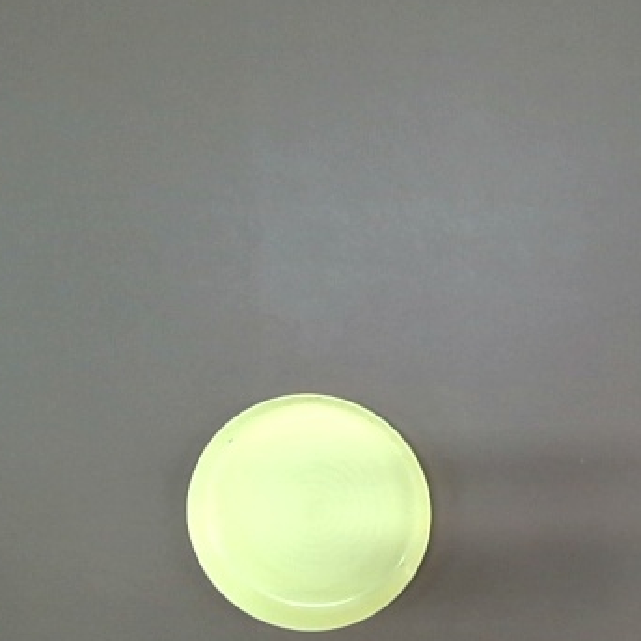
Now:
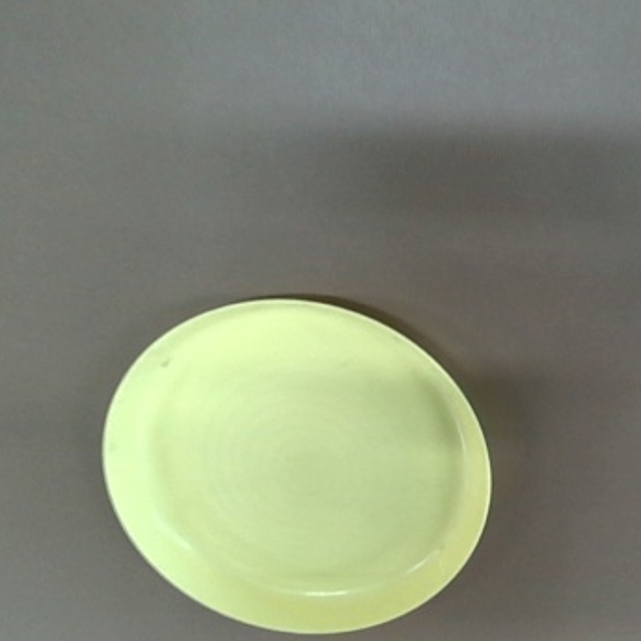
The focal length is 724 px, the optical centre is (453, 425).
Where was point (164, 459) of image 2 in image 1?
[223, 503]
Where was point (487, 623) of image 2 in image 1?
[432, 633]
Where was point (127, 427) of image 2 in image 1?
[204, 479]
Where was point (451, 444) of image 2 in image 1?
[406, 492]
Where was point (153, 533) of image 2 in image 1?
[209, 555]
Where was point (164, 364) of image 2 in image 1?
[233, 438]
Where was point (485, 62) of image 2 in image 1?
[423, 274]
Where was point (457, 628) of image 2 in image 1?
[411, 638]
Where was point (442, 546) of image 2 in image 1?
[400, 565]
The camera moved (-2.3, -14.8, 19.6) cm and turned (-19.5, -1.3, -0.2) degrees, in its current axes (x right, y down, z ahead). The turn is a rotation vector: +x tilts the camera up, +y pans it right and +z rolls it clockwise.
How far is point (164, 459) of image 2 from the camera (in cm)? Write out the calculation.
Same point in image 1: (223, 503)
Lens distortion: small
Corrected for the turn = (223, 503) rotated by (19.5, 1.3, 0.2) degrees = (236, 253)
Parallax in y = 253 - 459 = -206 px
Pixels from centre = 253 - 425 = -172 px
Depth = (focal length * move down - pixels from centre * move ahead) / parallax = (724 * (-14.8) - (-172) * 19.6) / (-206) = (-10715.2 - (-3371.2)) / (-206) = -7344 / (-206) = 35.7 cm
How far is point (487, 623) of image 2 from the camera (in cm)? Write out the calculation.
Same point in image 1: (432, 633)
Lens distortion: small
Corrected for the turn = (432, 633) rotated by (19.5, 1.3, 0.2) degrees = (449, 381)
Parallax in y = 381 - 623 = -242 px
Pixels from centre = 381 - 425 = -44 px
Depth = (focal length * move down - pixels from centre * move ahead) / parallax = (724 * (-14.8) - (-44) * 19.6) / (-242) = (-10715.2 - (-862.4)) / (-242) = -9852.8 / (-242) = 40.7 cm
